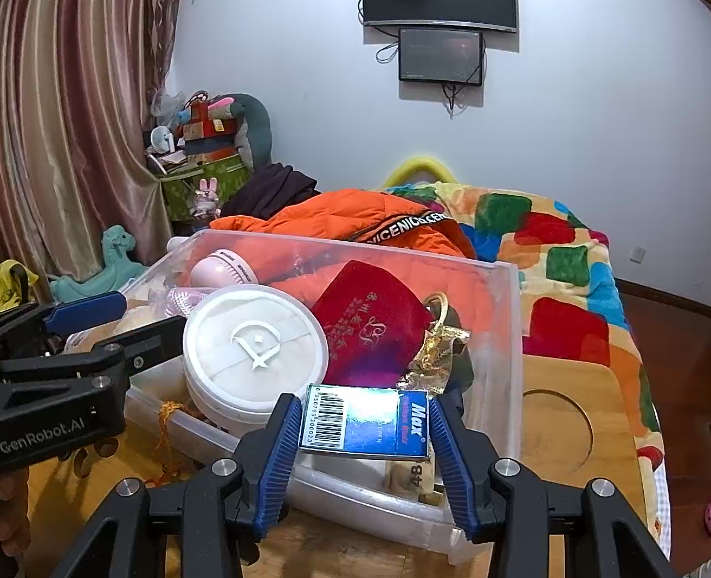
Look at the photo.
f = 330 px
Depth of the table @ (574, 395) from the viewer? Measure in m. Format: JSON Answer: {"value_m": 0.20}
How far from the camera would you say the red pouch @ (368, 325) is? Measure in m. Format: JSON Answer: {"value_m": 0.17}
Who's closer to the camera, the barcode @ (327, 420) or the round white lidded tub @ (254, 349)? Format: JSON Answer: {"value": "barcode"}
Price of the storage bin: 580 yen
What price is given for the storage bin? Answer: The storage bin is priced at 580 yen.
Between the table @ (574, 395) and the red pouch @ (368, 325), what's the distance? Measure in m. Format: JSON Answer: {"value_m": 0.17}
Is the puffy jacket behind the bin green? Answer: No, it is orange.
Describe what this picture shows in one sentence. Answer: A black gripper with blue pads holds a small blue box in front of a clear bin of assorted items, with a colorful bed and a wall-mounted screen in the background.
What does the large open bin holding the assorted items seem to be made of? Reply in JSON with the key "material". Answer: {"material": "clear plastic"}
